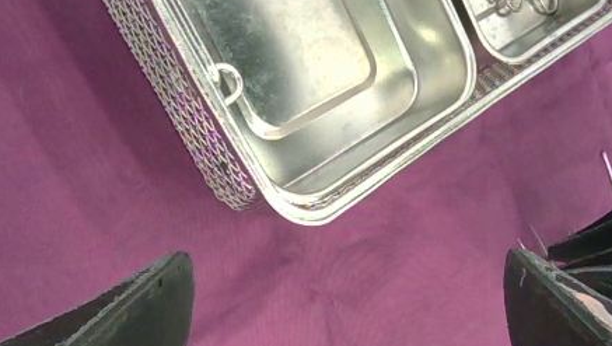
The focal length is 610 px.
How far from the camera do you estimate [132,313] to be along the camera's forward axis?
10.9 centimetres

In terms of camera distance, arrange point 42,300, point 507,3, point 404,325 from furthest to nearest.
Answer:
point 507,3 → point 404,325 → point 42,300

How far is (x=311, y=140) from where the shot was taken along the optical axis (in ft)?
1.10

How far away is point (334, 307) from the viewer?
13.24 inches

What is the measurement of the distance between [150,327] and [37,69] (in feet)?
0.65

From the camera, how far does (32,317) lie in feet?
0.87

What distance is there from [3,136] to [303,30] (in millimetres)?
160

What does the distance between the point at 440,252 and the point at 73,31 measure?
242mm

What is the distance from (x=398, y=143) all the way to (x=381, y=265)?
0.288 feet

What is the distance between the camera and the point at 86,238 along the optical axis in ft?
0.91

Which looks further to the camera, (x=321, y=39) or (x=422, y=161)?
(x=422, y=161)

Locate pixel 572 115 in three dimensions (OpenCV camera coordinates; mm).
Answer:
(211, -45, 463)

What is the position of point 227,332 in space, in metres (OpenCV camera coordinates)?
(-0.039, 0.080, 0.305)

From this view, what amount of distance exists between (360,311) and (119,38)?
0.19 m

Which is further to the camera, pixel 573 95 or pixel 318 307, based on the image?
pixel 573 95

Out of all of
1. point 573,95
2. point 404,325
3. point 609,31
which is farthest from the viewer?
point 609,31

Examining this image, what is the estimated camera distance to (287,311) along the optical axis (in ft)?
1.06

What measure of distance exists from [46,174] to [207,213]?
2.97 inches

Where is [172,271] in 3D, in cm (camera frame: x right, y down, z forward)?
(-2.9, 2.1, 13.4)

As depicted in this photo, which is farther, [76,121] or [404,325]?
[404,325]

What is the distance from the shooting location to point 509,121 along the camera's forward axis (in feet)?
1.40

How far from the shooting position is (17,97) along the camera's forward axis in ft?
0.89

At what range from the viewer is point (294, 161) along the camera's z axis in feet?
1.08
